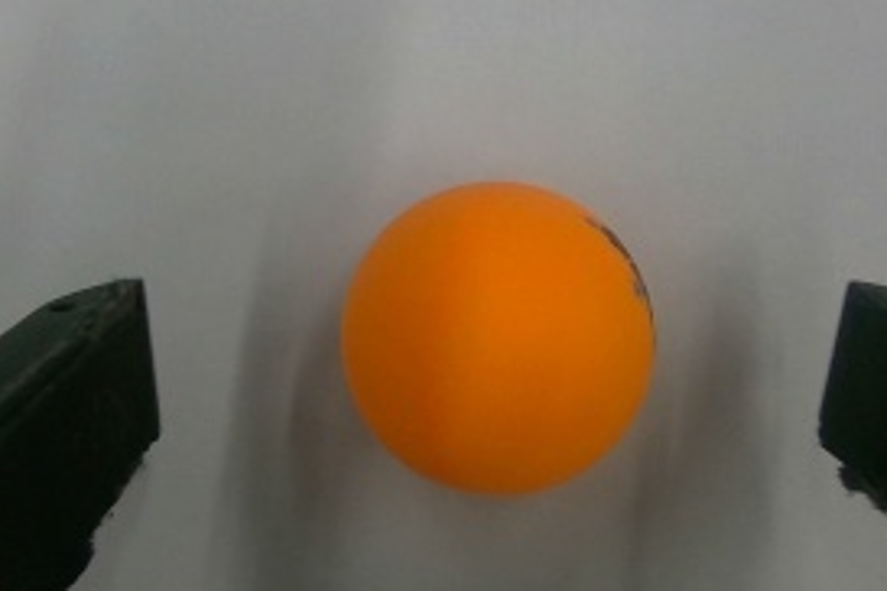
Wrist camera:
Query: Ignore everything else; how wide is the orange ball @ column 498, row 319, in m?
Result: 0.039 m.
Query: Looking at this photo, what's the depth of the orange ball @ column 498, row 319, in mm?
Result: 80 mm.
